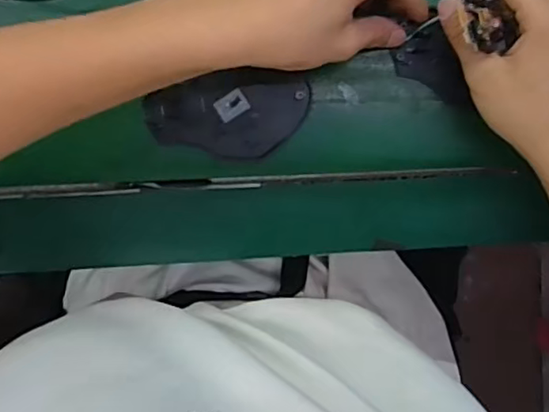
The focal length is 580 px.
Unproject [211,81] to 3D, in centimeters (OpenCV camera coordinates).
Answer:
(-4.1, -8.8, 41.0)

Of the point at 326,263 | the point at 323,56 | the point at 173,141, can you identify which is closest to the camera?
the point at 323,56

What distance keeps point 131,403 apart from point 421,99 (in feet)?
0.857

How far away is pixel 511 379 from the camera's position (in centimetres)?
118.0

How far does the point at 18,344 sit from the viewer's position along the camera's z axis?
0.373 metres

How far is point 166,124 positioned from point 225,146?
0.042 metres

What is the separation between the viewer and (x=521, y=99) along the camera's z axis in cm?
33.5

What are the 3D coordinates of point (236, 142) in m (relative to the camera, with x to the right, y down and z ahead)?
(-0.025, -0.047, 0.420)

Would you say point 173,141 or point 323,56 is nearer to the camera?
point 323,56

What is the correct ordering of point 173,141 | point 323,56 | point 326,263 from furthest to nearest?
point 326,263 > point 173,141 > point 323,56

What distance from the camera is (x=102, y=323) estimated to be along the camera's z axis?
408 mm

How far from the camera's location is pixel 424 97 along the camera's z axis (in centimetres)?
40.3

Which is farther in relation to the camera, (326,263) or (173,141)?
(326,263)

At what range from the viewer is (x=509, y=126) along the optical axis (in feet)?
1.136

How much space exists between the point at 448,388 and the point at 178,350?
0.170 m

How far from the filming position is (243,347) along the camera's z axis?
38.2 centimetres

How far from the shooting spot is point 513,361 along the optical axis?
3.860ft

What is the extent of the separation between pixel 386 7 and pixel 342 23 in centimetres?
7.8

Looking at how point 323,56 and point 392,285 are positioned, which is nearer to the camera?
point 323,56

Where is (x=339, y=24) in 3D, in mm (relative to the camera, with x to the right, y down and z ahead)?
(40, -108, 334)

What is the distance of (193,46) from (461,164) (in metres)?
0.212

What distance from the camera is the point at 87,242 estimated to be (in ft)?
1.442

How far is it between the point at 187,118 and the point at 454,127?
190 millimetres
